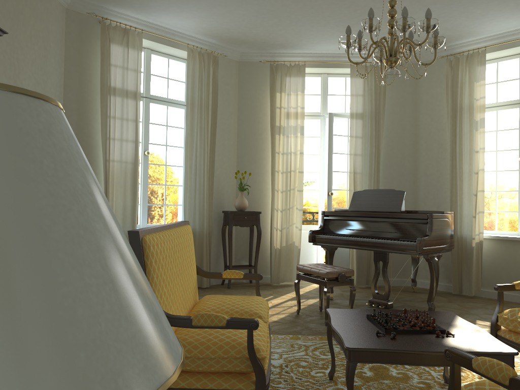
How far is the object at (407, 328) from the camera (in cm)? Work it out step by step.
Edge pixels: (366, 318), (445, 332)
Physical size ~ 49.7 cm
Size in pixels = sqrt((445 - 366)**2 + (332 - 318)**2) = 80 px
Focal length ~ 450 px
Depth = focal length * physical size / size in pixels = 450 * 49.7 / 80 = 279.6 cm
